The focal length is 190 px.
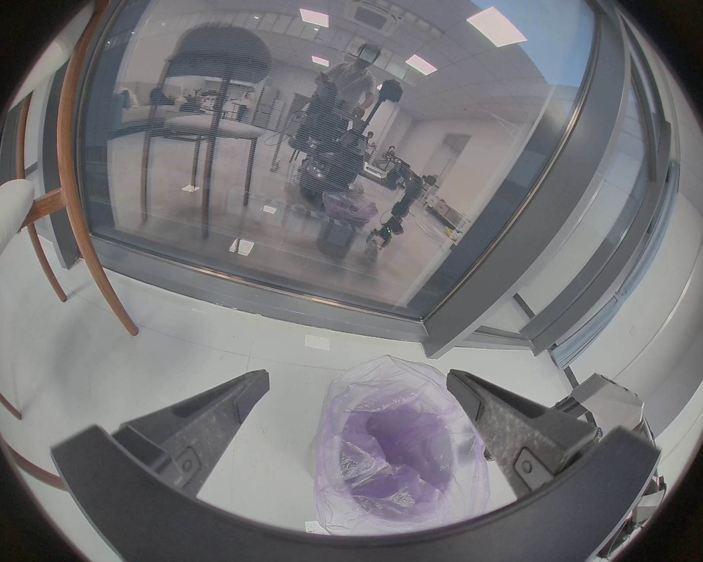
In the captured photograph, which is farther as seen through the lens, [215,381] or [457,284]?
[457,284]

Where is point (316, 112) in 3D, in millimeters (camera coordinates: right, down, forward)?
(-75, -367, 327)

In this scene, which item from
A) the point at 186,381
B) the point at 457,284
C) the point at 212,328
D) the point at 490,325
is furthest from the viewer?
the point at 490,325

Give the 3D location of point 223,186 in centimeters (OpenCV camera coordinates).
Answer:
(-33.0, -24.4, 40.4)

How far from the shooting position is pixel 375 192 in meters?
0.460

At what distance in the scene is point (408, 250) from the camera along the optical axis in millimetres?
582

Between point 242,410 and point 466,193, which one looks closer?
point 242,410

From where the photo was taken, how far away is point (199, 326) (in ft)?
1.437

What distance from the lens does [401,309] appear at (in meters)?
0.749

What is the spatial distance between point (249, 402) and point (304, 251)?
0.507m

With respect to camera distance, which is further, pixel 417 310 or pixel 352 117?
pixel 417 310

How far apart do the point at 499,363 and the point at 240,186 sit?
1426 millimetres

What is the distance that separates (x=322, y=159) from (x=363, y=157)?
3.78 inches

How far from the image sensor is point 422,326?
0.777 m

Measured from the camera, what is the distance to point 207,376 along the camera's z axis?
14.23 inches

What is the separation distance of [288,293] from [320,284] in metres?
0.113

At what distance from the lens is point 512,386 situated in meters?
0.757

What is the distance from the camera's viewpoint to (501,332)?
1.071 m

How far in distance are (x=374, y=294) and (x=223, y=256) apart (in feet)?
1.717

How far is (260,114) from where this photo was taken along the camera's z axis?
0.313 metres

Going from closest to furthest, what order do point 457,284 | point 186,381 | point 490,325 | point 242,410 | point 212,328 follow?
point 242,410 → point 186,381 → point 212,328 → point 457,284 → point 490,325

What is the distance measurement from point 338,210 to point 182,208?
45.9 cm

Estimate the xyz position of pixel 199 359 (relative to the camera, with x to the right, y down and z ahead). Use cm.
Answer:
(-38.1, 19.9, 38.0)
